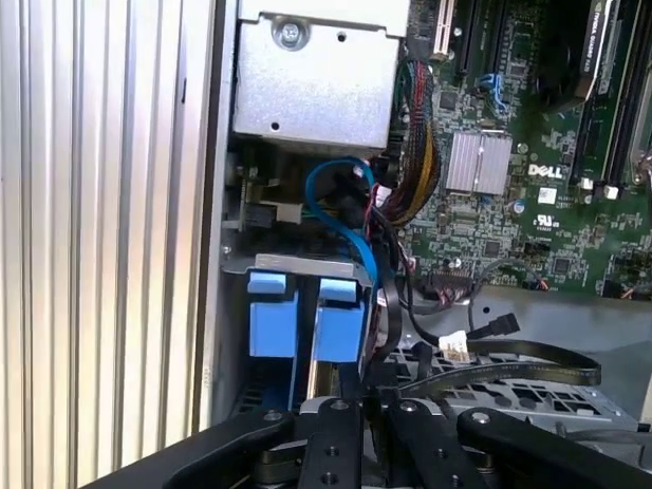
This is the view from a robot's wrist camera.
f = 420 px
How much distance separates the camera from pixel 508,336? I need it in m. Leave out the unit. 0.345
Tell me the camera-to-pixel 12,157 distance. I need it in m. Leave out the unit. 0.328
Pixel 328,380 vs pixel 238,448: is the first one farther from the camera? yes
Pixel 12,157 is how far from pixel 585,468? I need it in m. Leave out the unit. 0.404
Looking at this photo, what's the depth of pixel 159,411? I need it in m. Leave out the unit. 0.360
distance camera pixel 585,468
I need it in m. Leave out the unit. 0.082
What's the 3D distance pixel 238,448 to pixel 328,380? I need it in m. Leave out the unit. 0.111
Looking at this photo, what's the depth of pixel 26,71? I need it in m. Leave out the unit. 0.319
